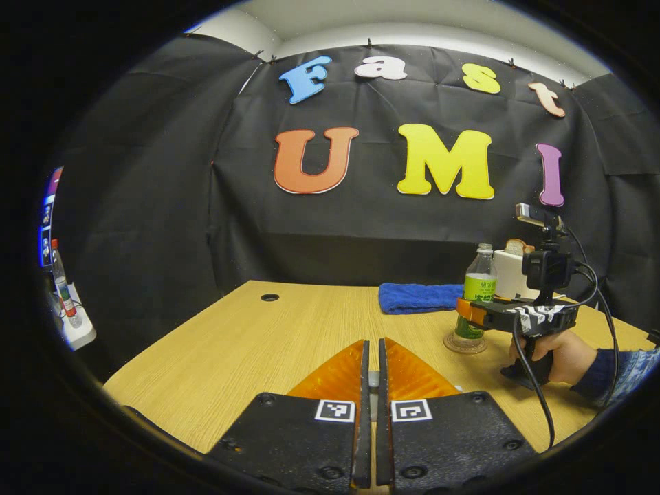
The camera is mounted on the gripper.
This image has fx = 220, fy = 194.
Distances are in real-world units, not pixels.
pixel (405, 306) / pixel (355, 112) distance: 76.6 centimetres
pixel (216, 116) to pixel (251, 206) straight line: 50.8 centimetres
pixel (252, 130)–pixel (366, 317) distance: 86.3 centimetres
closer: pixel (405, 306) or pixel (252, 130): pixel (405, 306)
depth excess of pixel (267, 196) over pixel (366, 317): 26.2 centimetres
pixel (355, 112) camera depth: 67.2 centimetres
estimated depth of pixel (251, 206): 74.7 centimetres
